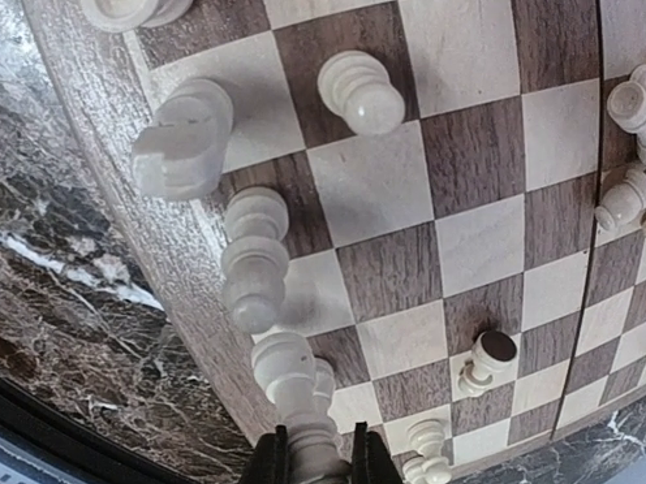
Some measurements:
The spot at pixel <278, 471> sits 7.3 centimeters from the camera.
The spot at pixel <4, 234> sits 13.4 centimeters from the camera.
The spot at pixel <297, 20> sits 9.1 centimeters from the camera.
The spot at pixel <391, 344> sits 14.9 centimeters from the camera.
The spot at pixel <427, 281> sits 13.6 centimeters from the camera.
